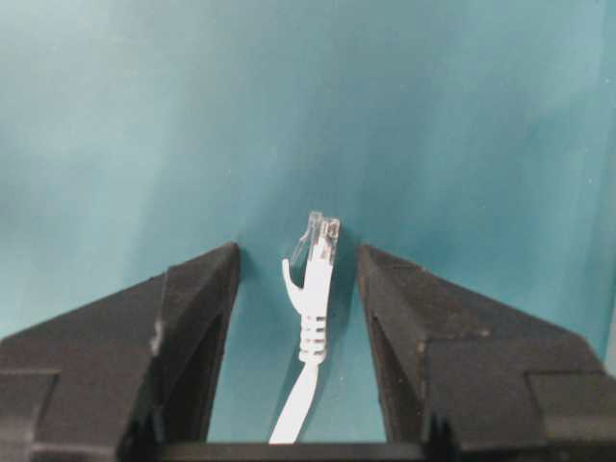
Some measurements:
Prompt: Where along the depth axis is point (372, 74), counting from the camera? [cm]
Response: 16.3 centimeters or so.

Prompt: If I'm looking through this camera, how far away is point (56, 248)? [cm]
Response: Roughly 16.4 centimeters.

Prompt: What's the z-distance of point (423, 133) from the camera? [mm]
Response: It's roughly 164 millimeters from the lens.

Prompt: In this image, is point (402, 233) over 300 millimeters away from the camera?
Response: No

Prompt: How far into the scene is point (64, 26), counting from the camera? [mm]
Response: Maybe 161 millimeters.

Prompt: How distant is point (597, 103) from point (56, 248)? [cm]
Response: Just about 14.7 centimeters.

